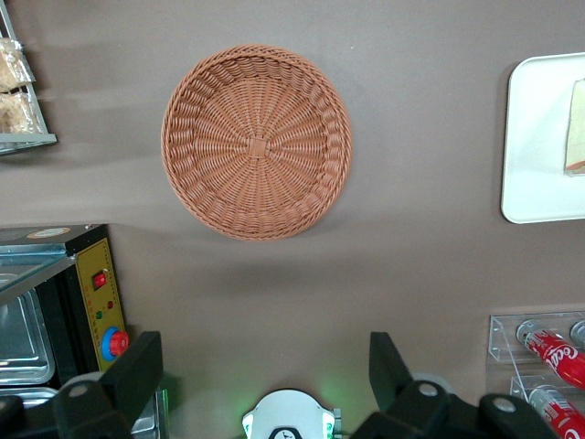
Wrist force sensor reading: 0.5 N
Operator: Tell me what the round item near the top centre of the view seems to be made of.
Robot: It seems to be made of woven wicker or a similar woven material.
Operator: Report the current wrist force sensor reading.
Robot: The wrist force sensor reads 0.5 N.
Operator: What depth does the camera see point (174, 314) at? In m, please. Just the number.
Robot: 0.673
Operator: Checking: how far is point (111, 247) from my camera right now? In m, please. Just the number.
Robot: 0.641
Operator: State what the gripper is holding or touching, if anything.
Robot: The gripper doesn't appear to be holding anything, as the space between its fingers looks empty.
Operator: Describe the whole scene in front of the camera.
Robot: A round woven basket sits empty on a plain grey surface, with a white tray holding a pale wedge-shaped item to its right and packaged items on a rack at the upper left. A black and yellow appliance with a red and blue knob is at the lower left, and red cans lie in a clear holder at the lower right. Dark gripper fingers and a white rounded device appear along the bottom edge.
Operator: Could you estimate how far the round reddish-brown basket at pixel (257, 141) is from the camera? In m, please. Just the number.
Robot: 0.578
